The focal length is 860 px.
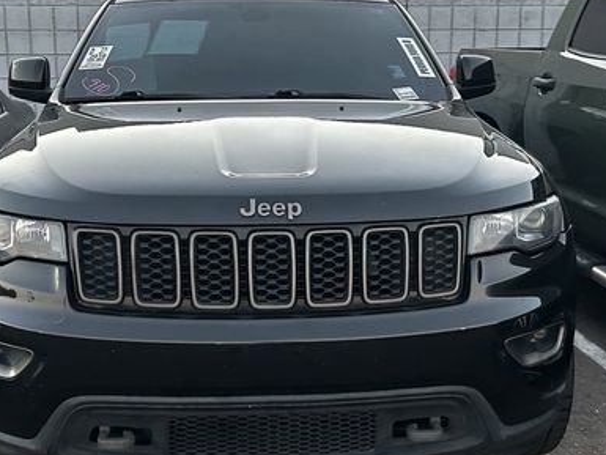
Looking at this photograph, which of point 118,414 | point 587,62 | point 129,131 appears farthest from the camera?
point 587,62

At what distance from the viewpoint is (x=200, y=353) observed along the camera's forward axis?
2279 mm

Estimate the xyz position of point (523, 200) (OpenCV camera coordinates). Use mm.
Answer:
(647, -78, 2568)

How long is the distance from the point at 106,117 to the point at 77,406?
3.92 feet

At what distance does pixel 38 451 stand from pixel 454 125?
175 centimetres

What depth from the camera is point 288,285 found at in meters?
2.37

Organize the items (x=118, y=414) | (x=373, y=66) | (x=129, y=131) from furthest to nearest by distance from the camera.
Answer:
(x=373, y=66) → (x=129, y=131) → (x=118, y=414)

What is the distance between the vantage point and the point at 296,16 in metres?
3.90

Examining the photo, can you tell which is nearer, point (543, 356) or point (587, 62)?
point (543, 356)

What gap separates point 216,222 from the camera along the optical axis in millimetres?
2328

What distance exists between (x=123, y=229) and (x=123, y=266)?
103mm

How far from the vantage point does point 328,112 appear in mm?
3161

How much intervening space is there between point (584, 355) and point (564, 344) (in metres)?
1.67

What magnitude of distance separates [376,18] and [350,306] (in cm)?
200

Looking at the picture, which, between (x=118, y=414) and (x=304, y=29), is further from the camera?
(x=304, y=29)

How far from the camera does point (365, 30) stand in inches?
153

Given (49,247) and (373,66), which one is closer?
(49,247)

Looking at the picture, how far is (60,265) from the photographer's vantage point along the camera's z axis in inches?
92.8

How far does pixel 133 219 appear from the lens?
2.33 meters

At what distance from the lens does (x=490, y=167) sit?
105 inches

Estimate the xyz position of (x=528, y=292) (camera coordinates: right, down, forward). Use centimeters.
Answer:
(65, 19, 250)

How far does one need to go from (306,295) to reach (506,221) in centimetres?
63

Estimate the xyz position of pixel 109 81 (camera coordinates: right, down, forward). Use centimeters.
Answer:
(-81, -61, 358)
